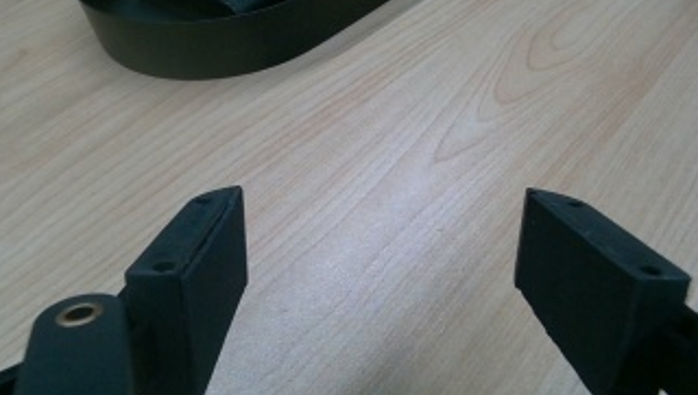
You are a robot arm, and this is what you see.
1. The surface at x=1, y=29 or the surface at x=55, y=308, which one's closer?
the surface at x=55, y=308
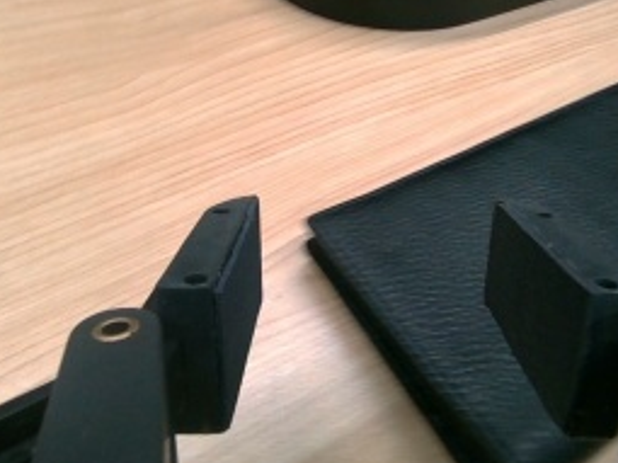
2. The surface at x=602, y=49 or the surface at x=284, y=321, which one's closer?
the surface at x=284, y=321
